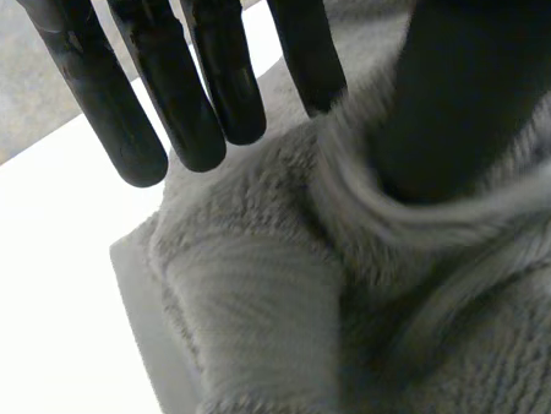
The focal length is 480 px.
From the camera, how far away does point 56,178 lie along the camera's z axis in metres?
0.484

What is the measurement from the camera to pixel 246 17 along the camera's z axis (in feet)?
1.953

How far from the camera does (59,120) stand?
0.630m

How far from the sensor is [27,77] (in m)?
0.597

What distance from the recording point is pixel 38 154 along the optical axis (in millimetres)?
578

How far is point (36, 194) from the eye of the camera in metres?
0.479

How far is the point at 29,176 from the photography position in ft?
1.740

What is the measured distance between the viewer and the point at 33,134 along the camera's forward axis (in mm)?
630
